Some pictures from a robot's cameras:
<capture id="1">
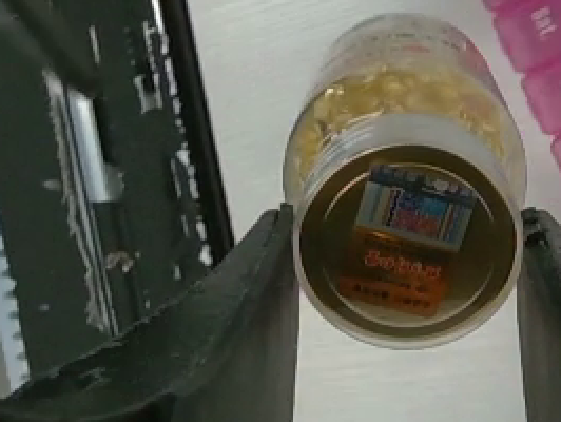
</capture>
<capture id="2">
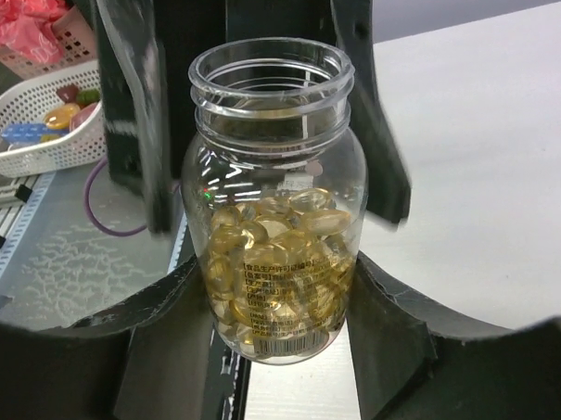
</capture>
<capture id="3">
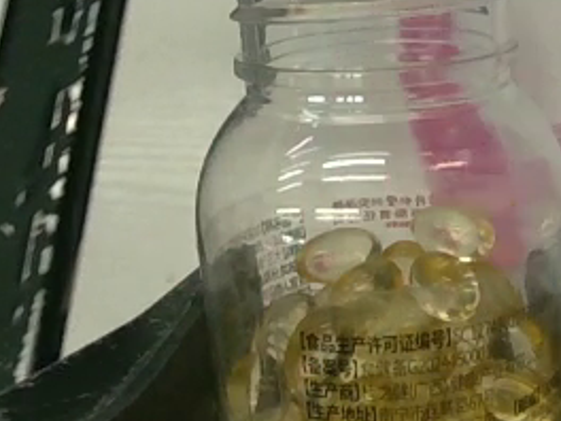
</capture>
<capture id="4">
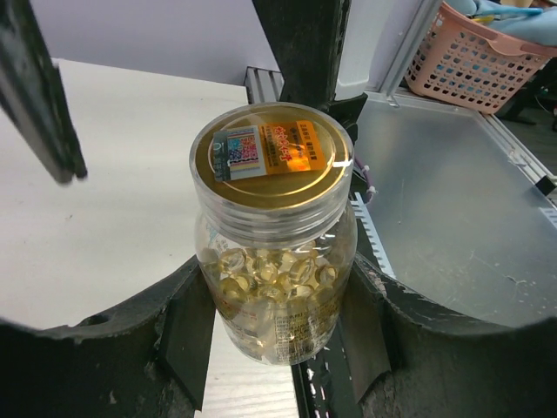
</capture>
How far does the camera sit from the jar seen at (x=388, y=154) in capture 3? 8.8 cm.
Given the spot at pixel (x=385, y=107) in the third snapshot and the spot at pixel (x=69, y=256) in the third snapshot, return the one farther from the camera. The spot at pixel (x=69, y=256) in the third snapshot.
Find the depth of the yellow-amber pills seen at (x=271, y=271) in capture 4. 8.8 cm.
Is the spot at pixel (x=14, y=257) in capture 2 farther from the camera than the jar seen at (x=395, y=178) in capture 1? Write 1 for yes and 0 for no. 1
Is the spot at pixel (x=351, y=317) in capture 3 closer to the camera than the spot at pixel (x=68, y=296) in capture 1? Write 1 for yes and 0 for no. 1
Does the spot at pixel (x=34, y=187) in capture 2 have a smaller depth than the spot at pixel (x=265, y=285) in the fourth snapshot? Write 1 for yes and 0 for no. 0
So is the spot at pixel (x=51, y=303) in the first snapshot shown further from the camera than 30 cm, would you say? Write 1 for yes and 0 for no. 1
